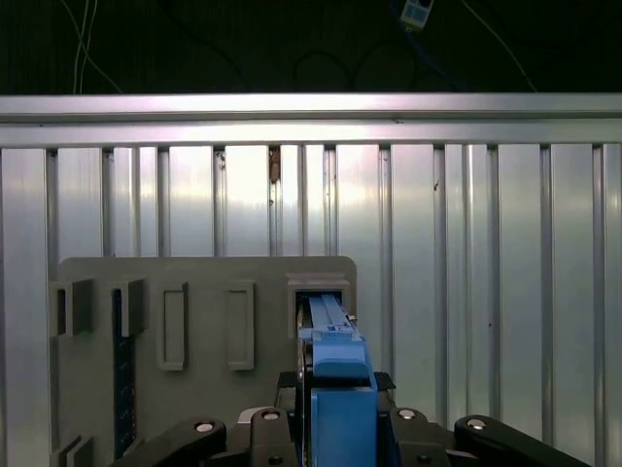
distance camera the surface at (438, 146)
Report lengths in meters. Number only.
0.28
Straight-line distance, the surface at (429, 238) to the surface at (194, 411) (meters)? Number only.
0.21
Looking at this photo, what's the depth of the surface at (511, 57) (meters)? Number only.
1.09
